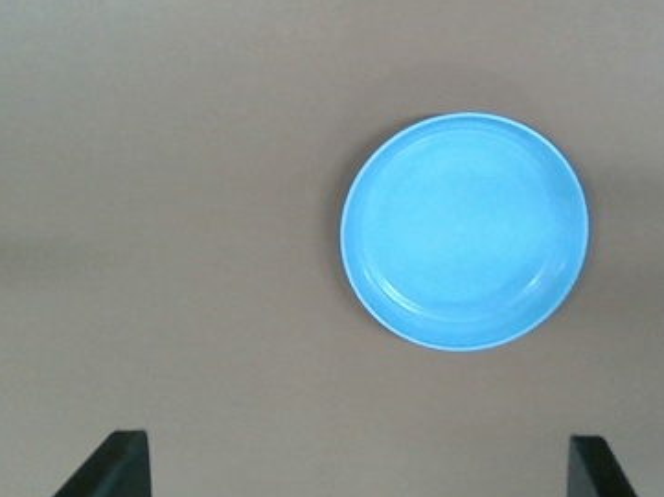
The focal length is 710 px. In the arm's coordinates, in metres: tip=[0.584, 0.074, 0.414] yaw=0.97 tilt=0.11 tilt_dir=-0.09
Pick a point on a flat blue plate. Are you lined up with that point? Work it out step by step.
Flat blue plate: pixel (466, 231)
Where the gripper would land: (364, 156)
Offset right in the image ≈ 0.080 m
Offset up in the image ≈ -0.062 m
Image right, in the arm's axes = (cos(yaw), sin(yaw)) = (cos(0.97), sin(0.97)) = (0.565, 0.825)
Image up, in the arm's axes = (-sin(yaw), cos(yaw)) = (-0.825, 0.565)
Move = offset right × image right + offset up × image up = 0.080 × (0.565, 0.825) + (-0.062) × (-0.825, 0.565) = (0.096, 0.031) m
Goal = tip + move = (0.584, 0.074) + (0.096, 0.031) = (0.680, 0.105) m
Distance to move = √(0.096² + 0.031²) = 0.101 m
Lined up (within 0.02 m)? 0.101 ≥ 0.02, so no
